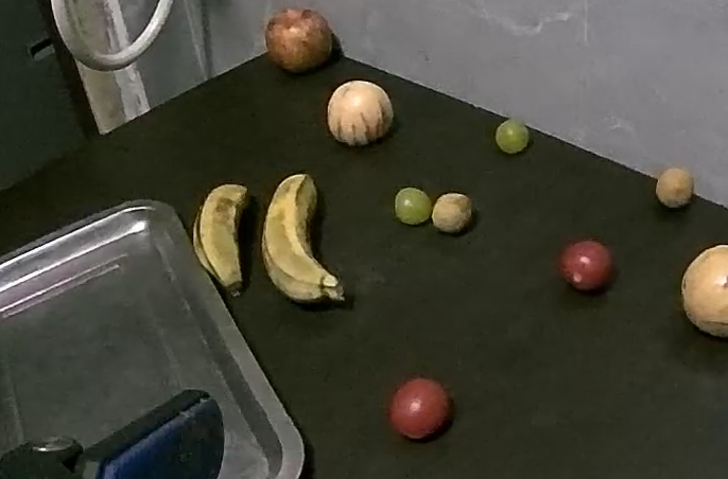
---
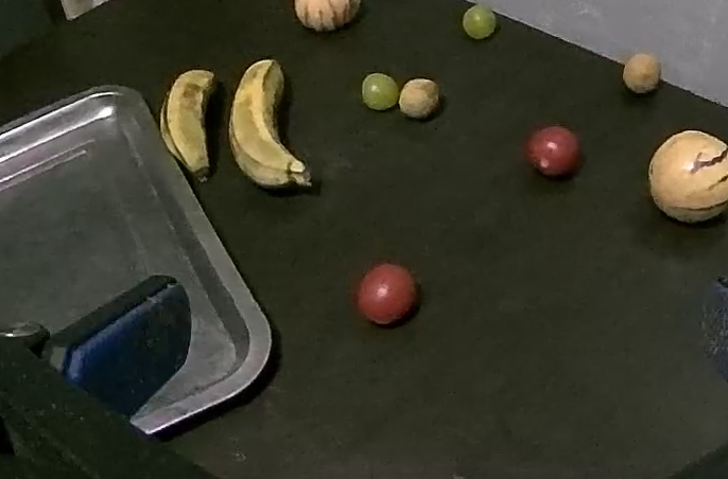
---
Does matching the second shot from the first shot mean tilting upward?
No
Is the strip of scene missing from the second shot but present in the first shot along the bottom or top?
Top
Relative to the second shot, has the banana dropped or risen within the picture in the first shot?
Dropped
